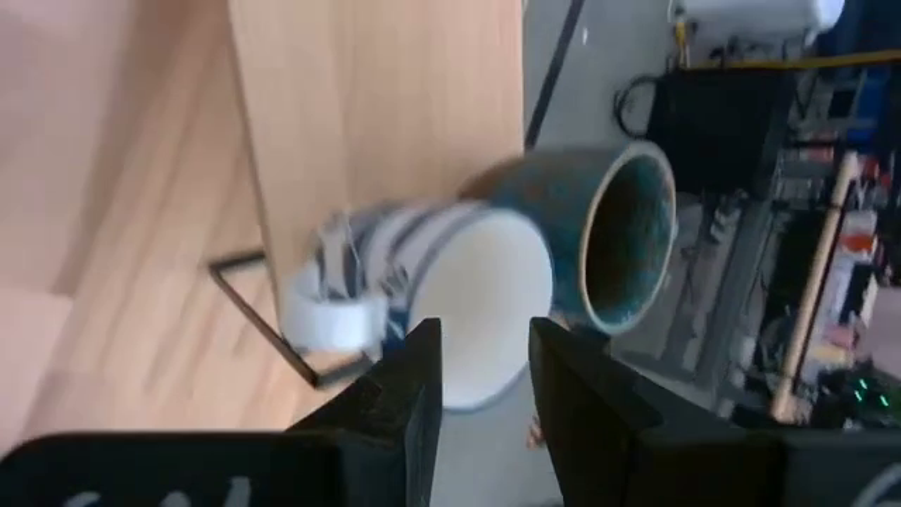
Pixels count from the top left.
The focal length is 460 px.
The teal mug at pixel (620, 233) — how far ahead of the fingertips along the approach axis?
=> 161 millimeters or so.
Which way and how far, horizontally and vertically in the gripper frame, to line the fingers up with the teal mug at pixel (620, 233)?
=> It's 92 millimeters to the right and 26 millimeters down.
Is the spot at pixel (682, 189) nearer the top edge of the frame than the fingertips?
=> Yes.
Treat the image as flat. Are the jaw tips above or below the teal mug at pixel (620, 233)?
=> In the image, the jaw tips are below the teal mug at pixel (620, 233).
